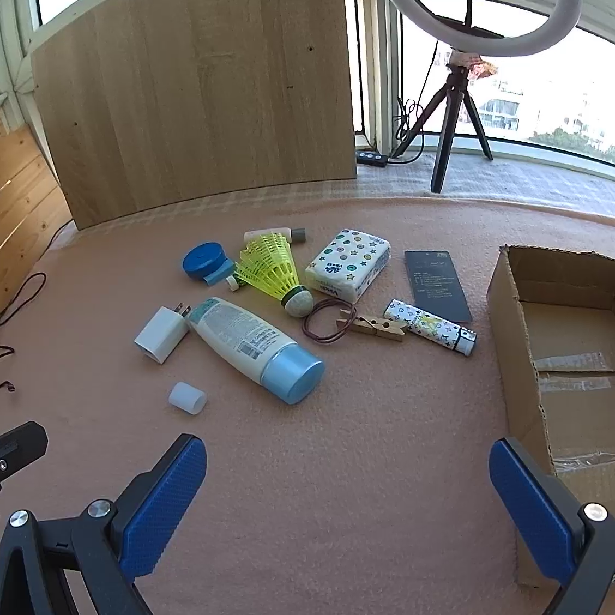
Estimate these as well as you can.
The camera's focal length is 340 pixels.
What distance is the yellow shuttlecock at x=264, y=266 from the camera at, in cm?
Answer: 29.0
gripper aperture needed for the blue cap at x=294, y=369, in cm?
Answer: 3.8
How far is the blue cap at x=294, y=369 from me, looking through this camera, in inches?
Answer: 9.4
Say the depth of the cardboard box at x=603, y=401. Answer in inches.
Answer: 8.9
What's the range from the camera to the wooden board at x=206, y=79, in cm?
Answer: 33.4
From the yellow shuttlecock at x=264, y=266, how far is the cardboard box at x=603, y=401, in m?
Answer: 0.325
